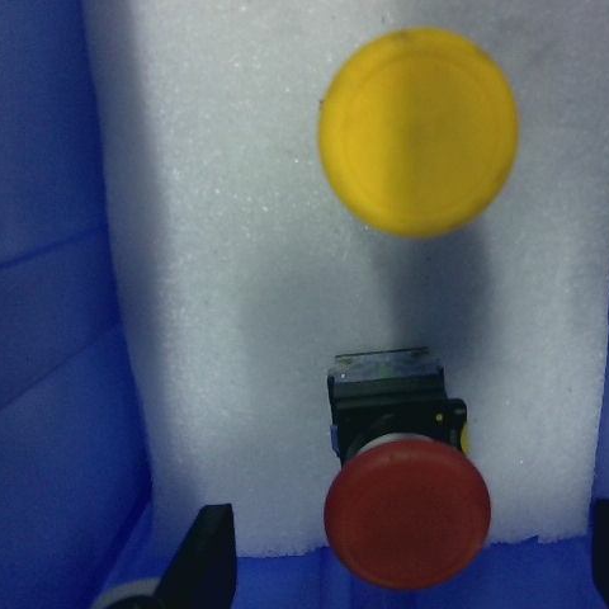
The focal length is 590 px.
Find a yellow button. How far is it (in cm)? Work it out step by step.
Location: (418, 131)
Opposite edges: (418, 28), (418, 237)
Span in pixels = 237 − 28 = 209 px
Actual span ≈ 3.8 cm
Depth = focal length × actual span / span in pixels = 590 × 3.8 / 209 = 10.7 cm
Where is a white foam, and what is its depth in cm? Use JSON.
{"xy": [209, 319], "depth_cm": 19.6}
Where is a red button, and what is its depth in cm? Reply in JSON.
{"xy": [407, 511], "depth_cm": 13.1}
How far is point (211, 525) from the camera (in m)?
0.13
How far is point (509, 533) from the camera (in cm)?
22.4
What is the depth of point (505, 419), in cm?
21.1
